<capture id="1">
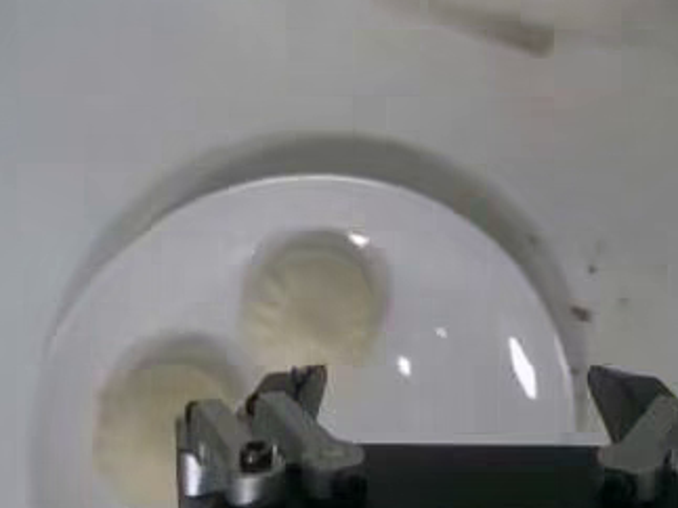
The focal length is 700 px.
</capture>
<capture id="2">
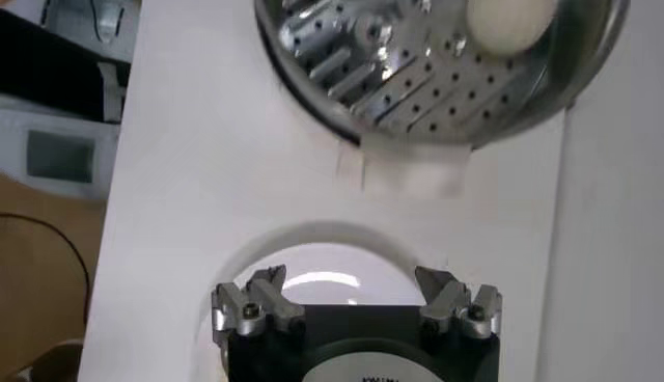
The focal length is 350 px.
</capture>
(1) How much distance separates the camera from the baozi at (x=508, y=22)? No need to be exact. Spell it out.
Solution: Twenty-nine centimetres.
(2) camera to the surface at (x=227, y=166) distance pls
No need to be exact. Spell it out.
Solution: Forty-four centimetres.
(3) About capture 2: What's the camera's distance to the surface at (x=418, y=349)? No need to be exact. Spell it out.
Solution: Fourteen centimetres.
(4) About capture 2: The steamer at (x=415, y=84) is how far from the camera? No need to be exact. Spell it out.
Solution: Thirty-two centimetres.
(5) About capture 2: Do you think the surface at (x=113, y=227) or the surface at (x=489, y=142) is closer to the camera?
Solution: The surface at (x=489, y=142).
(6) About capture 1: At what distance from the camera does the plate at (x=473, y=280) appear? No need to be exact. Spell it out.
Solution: Forty-one centimetres.
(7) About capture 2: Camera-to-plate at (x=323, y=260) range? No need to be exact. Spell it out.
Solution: Forty-three centimetres.
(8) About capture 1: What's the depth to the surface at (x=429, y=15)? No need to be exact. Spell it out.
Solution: Forty-one centimetres.
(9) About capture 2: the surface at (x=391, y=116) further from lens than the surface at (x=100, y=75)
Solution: No.
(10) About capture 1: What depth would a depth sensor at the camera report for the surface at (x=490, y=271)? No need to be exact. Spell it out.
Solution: Forty-one centimetres.
